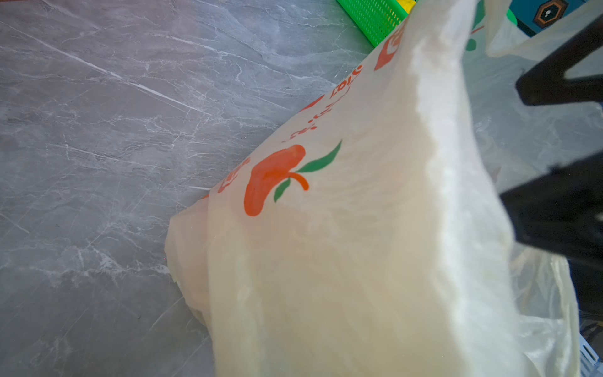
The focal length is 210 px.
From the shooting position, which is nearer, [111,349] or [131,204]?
[111,349]

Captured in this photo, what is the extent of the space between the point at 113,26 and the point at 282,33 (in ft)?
0.988

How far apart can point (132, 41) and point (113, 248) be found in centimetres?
33.0

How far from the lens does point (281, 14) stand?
1.504ft

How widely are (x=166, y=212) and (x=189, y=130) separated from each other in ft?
0.388

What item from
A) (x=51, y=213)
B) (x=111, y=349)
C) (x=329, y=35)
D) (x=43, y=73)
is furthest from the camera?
(x=329, y=35)

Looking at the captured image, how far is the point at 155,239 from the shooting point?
0.247 meters

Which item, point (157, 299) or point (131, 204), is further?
point (131, 204)

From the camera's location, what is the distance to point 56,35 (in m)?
0.342

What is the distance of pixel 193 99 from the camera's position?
0.333 meters

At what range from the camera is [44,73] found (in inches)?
12.21

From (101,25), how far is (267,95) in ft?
1.014

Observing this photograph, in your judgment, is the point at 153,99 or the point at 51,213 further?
the point at 153,99

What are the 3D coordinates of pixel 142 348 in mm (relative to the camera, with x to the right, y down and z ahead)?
(-148, 150, 207)

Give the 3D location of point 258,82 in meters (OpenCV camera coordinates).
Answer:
(-0.062, -0.166, 0.368)

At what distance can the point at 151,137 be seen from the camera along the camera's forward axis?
0.971 feet

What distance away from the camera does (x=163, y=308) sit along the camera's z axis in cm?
22.1

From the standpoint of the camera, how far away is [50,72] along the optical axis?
31.3 centimetres

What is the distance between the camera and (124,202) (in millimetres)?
257

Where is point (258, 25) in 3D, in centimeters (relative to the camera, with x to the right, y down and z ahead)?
(-7.3, -30.4, 43.2)

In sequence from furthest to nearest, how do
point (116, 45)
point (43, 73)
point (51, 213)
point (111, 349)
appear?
1. point (116, 45)
2. point (43, 73)
3. point (51, 213)
4. point (111, 349)

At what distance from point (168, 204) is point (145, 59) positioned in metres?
0.251

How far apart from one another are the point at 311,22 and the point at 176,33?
274mm
